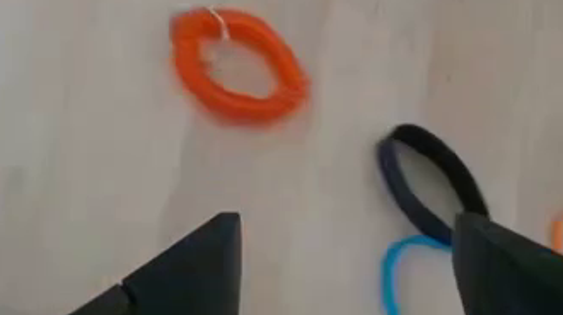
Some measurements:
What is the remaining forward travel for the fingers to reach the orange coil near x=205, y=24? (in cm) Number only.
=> 12.9
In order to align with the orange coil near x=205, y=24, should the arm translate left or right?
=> left
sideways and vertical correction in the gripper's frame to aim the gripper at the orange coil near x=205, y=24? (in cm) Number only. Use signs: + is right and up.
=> -5.0, 2.2
